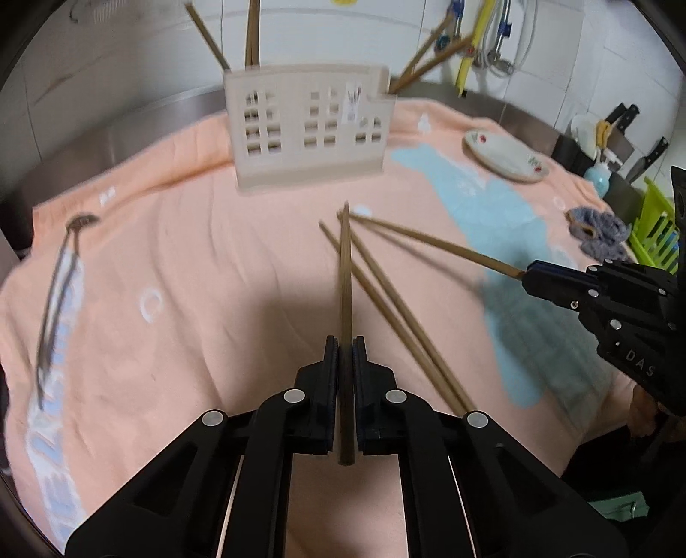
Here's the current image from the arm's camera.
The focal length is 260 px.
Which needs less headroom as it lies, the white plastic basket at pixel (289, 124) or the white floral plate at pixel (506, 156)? the white floral plate
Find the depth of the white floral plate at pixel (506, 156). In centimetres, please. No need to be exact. 44 cm
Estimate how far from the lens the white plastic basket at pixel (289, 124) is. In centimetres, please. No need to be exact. 23 cm
